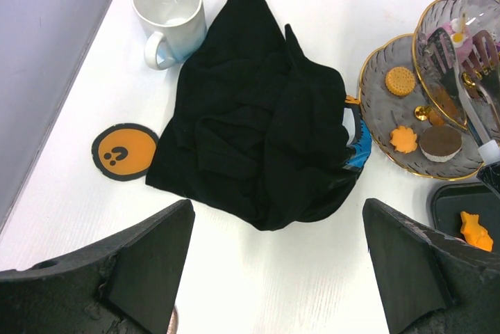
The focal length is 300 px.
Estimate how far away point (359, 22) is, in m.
0.510
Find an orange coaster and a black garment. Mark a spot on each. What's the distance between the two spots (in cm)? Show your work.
Orange coaster: pixel (124, 145), depth ~ 40.9 cm
Black garment: pixel (251, 156), depth ~ 38.1 cm
Difference across the image ~ 17.8 cm
Depth difference = 40.9 - 38.1 = 2.8 cm
Total distance = sqrt(difference across the image**2 + depth difference**2) = sqrt(17.8**2 + 2.8**2) = 18.0 cm
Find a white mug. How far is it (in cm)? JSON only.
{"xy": [180, 34], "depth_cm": 38.7}
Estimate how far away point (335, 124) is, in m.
0.355
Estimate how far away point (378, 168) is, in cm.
45.1
